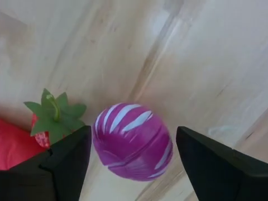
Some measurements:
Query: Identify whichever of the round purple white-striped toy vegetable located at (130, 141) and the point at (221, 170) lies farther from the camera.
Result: The round purple white-striped toy vegetable located at (130, 141), by depth.
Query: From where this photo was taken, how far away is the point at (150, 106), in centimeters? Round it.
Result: It's roughly 15 centimeters from the lens.
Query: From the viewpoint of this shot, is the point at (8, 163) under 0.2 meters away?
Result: yes
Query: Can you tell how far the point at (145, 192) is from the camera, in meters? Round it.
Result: Roughly 0.18 meters.
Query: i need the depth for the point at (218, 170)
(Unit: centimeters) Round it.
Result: 7 centimeters or so.
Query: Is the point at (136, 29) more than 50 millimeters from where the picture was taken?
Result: yes
